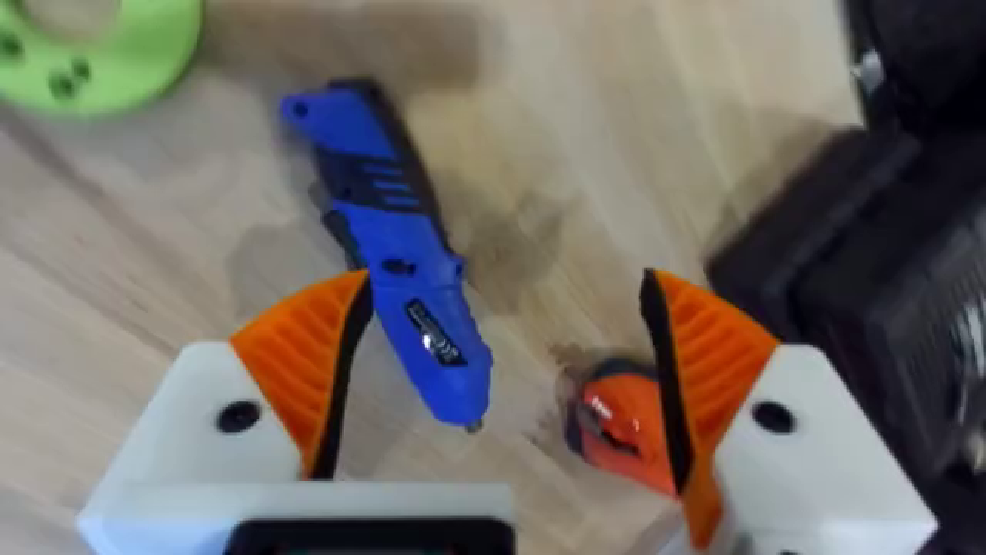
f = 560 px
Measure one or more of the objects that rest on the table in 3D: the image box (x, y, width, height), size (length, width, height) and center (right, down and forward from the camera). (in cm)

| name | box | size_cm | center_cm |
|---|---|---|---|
| blue utility knife | [282, 80, 211, 350] | [19.6, 5.0, 4.4] | [-4.6, -0.4, 29.7] |

